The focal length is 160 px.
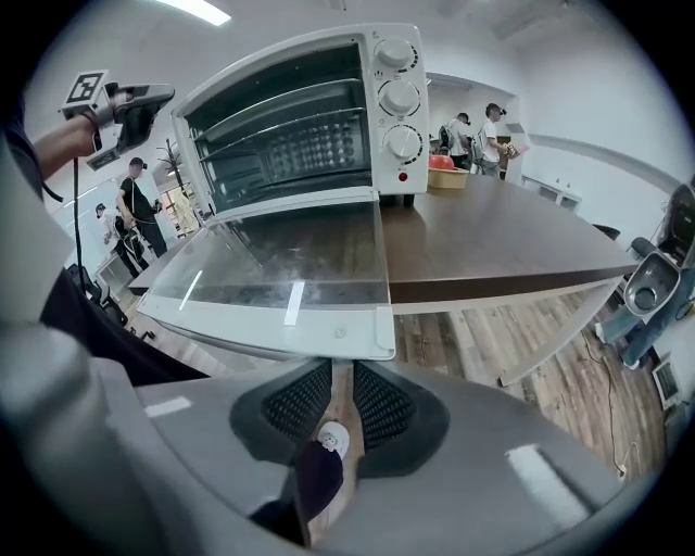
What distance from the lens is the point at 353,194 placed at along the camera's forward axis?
0.782 feet

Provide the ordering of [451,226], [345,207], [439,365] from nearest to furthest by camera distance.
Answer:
[451,226] < [345,207] < [439,365]

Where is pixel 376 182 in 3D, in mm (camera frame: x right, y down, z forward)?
(44, -137, 225)

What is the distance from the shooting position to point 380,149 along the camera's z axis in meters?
0.191

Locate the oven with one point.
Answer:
(304, 110)

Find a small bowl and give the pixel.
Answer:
[445, 175]

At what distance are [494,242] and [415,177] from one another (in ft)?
0.458

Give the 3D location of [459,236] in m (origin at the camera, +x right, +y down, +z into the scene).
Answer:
(0.130, -0.044, 0.164)

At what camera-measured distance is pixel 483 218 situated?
0.200 metres

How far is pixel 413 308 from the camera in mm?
135

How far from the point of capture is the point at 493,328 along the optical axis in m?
0.806

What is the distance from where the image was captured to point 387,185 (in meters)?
0.223

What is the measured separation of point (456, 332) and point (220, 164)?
4.057ft

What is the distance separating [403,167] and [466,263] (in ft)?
0.535

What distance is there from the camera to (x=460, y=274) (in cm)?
11.7

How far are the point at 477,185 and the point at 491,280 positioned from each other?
52.5 centimetres

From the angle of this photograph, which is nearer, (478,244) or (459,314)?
(478,244)

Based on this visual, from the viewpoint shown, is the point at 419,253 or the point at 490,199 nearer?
the point at 419,253

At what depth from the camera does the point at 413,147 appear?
17.5 cm
